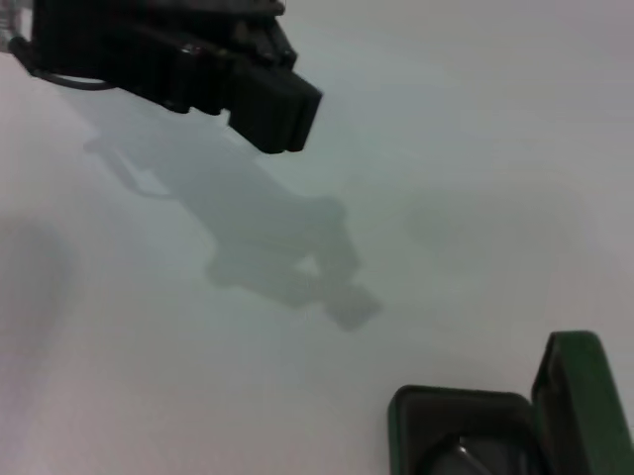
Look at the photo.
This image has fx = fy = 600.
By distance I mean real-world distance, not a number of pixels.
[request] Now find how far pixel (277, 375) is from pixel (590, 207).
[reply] roughly 0.220 meters
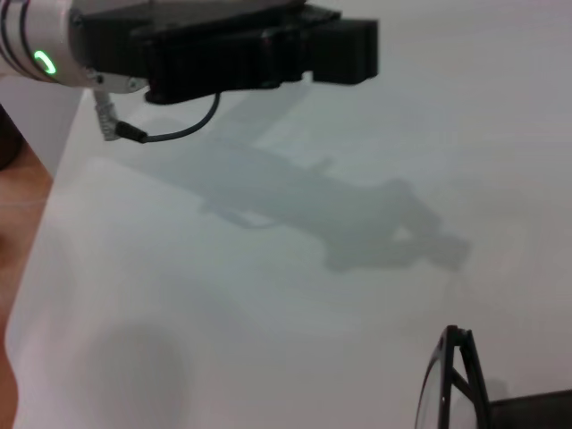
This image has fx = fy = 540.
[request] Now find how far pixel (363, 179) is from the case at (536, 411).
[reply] roughly 0.187 meters
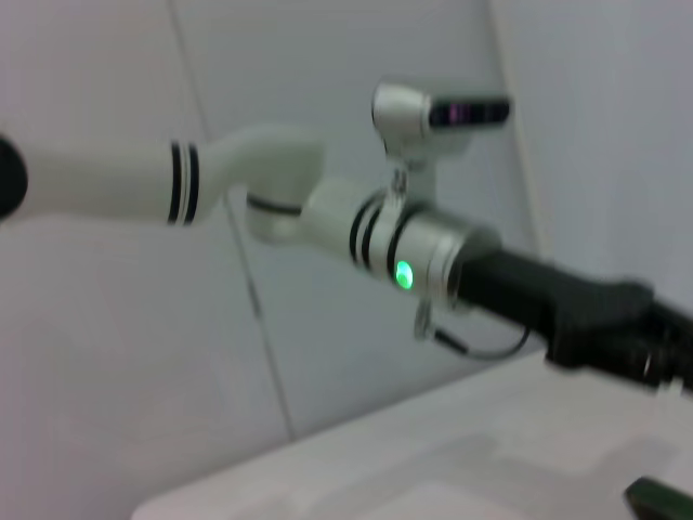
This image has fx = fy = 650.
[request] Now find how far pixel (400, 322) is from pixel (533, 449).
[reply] roughly 0.264 meters
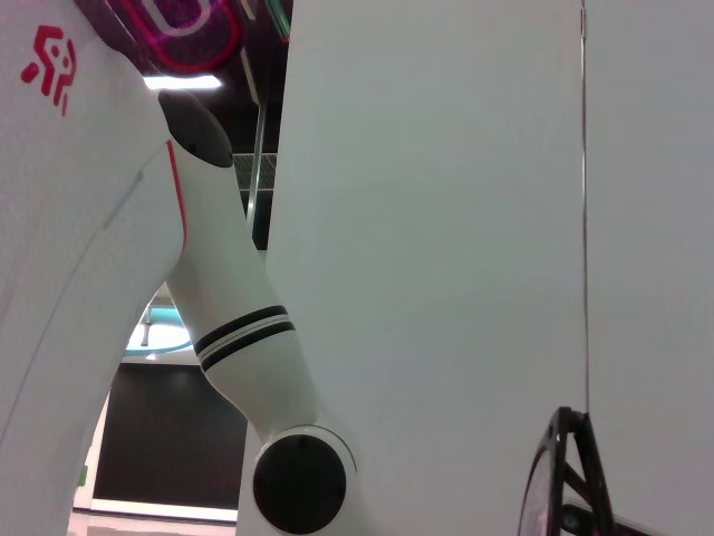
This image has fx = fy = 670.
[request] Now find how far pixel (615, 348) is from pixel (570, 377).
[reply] roughly 0.056 meters
